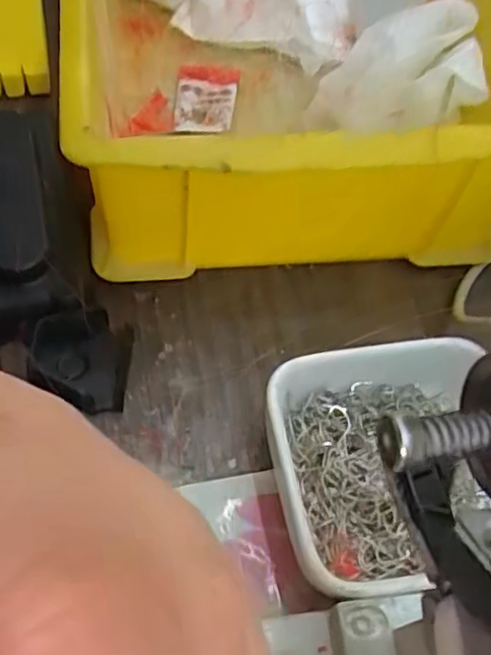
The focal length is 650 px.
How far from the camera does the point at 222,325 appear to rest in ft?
0.877

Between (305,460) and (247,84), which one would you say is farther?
(247,84)

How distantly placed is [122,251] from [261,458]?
0.101 meters

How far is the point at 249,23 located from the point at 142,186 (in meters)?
0.157

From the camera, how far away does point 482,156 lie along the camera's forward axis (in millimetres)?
223

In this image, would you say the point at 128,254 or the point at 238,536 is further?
the point at 128,254

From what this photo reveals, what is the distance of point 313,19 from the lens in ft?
1.115

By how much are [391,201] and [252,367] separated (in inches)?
3.10

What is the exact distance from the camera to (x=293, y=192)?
0.773 feet

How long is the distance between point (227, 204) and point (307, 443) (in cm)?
9.0

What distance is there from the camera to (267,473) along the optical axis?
23.3 centimetres

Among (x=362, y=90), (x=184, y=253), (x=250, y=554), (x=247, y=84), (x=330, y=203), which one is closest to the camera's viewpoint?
(x=250, y=554)

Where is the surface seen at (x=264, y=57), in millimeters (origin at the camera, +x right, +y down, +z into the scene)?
(8, -130, 340)

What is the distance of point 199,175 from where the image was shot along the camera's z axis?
21.8 cm

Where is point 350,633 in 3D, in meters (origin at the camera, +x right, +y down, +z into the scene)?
(0.030, 0.088, 0.178)

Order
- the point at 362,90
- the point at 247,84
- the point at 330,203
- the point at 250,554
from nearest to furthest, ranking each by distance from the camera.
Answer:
the point at 250,554
the point at 330,203
the point at 362,90
the point at 247,84

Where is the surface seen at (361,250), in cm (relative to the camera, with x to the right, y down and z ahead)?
(4.7, -3.0, 27.7)

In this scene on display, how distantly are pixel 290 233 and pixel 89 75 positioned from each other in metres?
0.092

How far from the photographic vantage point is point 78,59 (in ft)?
0.749

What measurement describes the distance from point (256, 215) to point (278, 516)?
0.111 metres

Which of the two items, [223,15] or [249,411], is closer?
[249,411]

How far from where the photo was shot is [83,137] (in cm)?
21.2

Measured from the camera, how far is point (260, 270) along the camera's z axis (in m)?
0.284
